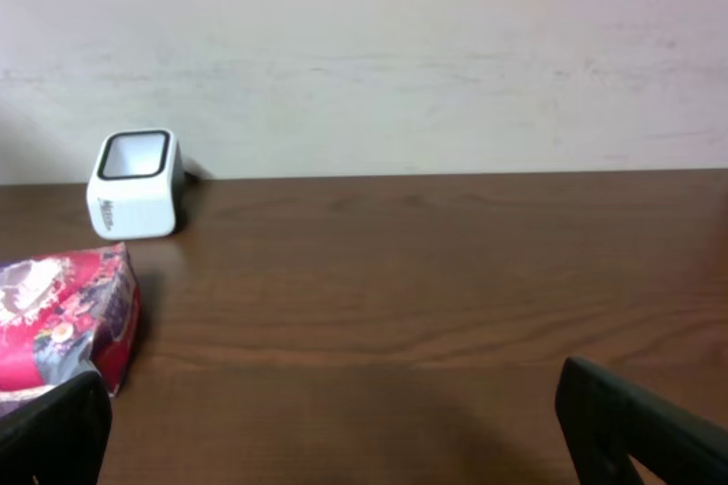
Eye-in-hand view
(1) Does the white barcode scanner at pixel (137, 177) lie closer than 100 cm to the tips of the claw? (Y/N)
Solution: Y
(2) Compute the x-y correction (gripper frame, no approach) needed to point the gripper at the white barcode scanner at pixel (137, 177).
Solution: left 19.8 cm, down 5.8 cm
